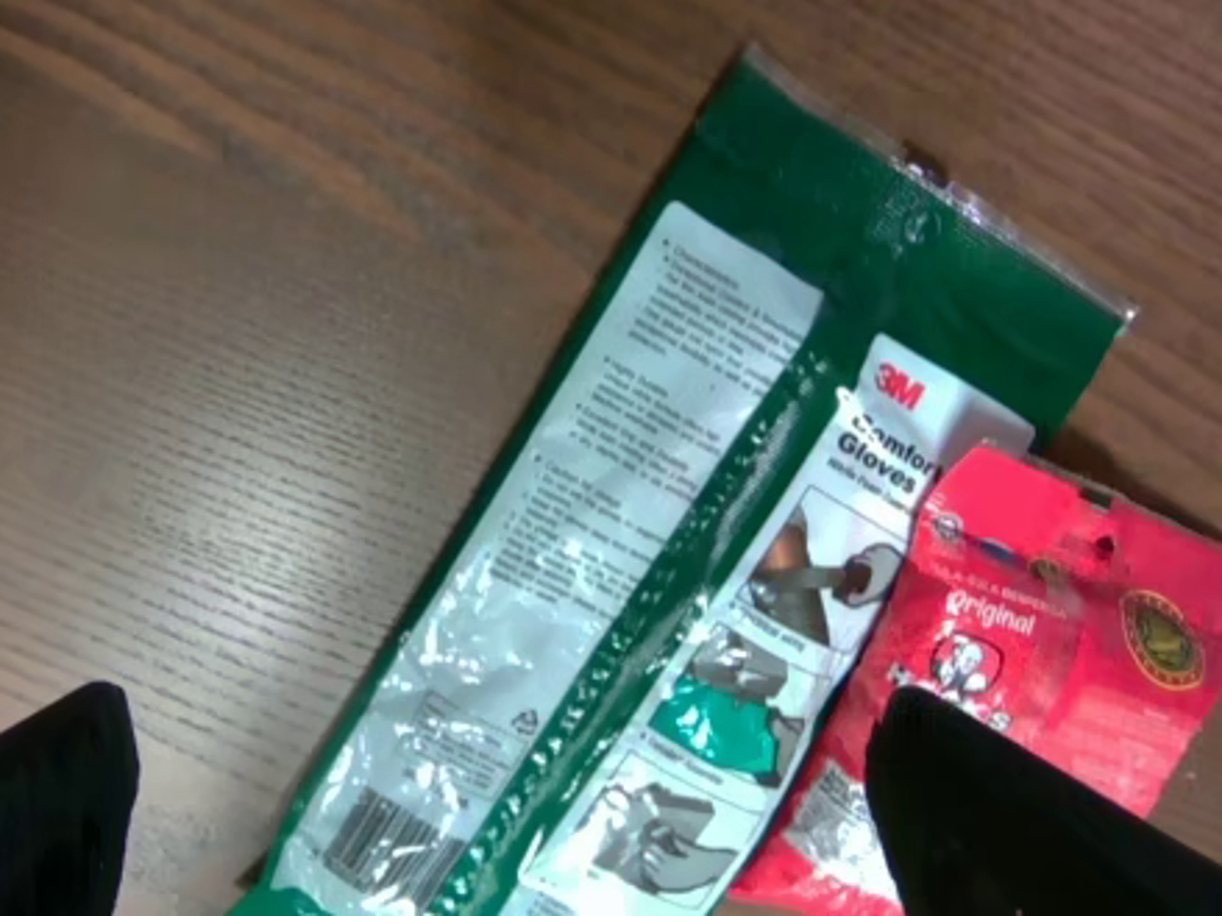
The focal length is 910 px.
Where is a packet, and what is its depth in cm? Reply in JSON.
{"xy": [828, 332], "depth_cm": 25.1}
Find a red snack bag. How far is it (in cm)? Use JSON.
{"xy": [1075, 613], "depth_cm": 25.1}
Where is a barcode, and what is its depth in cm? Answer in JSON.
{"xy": [388, 856], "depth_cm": 27.9}
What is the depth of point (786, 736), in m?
0.27
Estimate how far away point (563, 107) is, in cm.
24.5
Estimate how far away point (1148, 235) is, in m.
0.26
